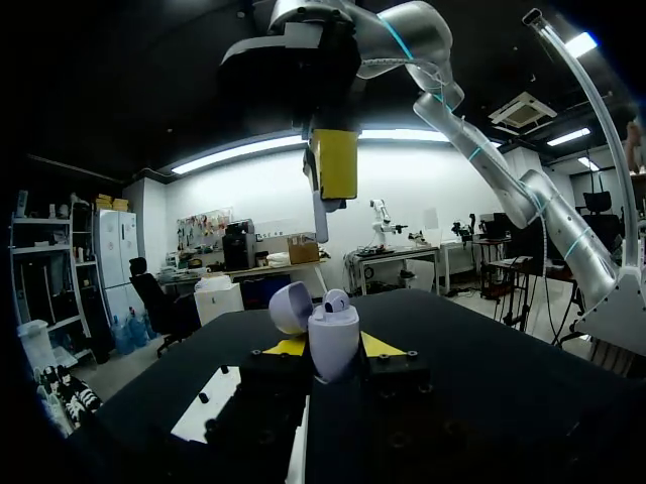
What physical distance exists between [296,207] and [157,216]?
2.556 meters

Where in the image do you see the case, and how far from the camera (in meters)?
(333, 340), 0.082 meters

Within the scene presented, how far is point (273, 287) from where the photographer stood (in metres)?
2.676

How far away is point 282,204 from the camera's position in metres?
3.001

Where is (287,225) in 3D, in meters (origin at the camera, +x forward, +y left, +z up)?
(2.993, 0.729, 0.412)

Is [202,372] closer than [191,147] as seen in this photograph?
Yes

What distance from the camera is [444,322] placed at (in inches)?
15.04

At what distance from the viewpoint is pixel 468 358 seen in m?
0.241

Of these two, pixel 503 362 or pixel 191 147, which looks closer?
pixel 503 362

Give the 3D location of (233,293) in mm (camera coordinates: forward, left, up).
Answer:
(2035, 1100, -423)

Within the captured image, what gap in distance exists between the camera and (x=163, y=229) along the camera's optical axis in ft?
9.226

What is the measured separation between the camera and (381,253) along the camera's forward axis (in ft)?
7.495

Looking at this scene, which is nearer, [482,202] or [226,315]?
[226,315]

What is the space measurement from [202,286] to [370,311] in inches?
79.74

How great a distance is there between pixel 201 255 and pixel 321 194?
355.7cm

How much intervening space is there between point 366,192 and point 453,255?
5.698ft

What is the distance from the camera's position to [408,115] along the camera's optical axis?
261.2 cm

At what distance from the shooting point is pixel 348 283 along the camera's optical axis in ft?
9.971
